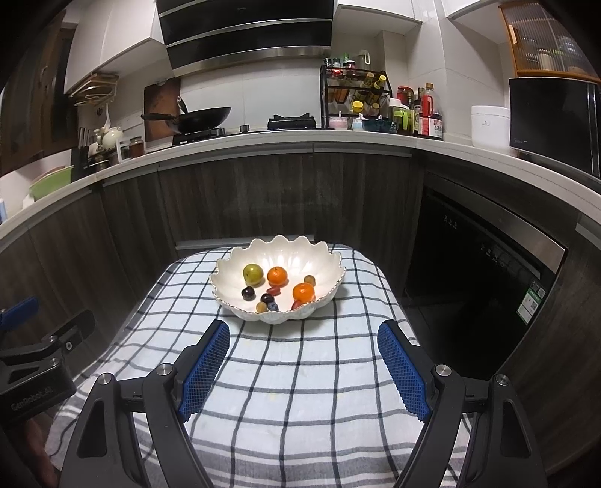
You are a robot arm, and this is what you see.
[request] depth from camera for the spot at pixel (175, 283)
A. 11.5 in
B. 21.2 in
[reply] B.
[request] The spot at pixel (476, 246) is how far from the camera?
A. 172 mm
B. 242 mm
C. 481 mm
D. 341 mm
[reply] C.
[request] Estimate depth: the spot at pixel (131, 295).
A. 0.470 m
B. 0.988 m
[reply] B.
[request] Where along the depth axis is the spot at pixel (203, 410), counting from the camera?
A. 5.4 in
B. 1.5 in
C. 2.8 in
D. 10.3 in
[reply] D.
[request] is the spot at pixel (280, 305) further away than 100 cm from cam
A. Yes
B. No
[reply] B.
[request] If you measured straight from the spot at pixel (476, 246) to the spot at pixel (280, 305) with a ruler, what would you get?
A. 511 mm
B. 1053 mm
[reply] A.
